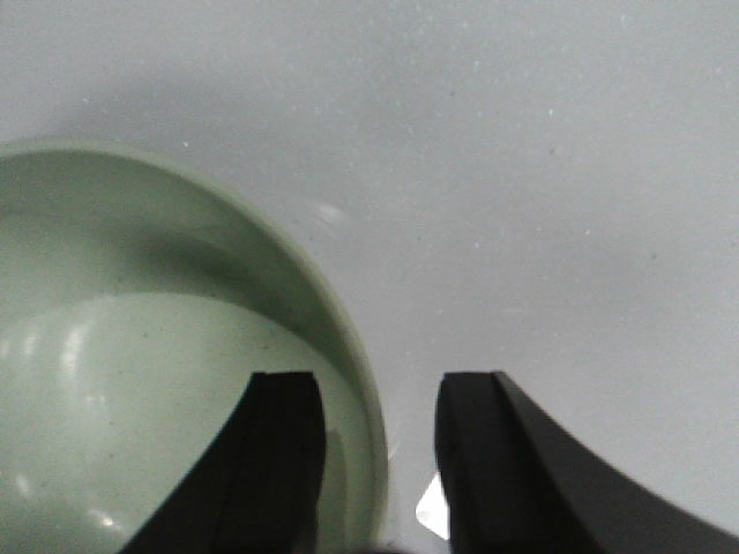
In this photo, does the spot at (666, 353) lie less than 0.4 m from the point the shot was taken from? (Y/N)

Y

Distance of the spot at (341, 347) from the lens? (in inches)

6.5

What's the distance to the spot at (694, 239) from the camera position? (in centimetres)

15.6

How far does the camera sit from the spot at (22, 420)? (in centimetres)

16.5

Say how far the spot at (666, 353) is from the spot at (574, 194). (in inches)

2.0

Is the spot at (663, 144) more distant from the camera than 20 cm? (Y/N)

N

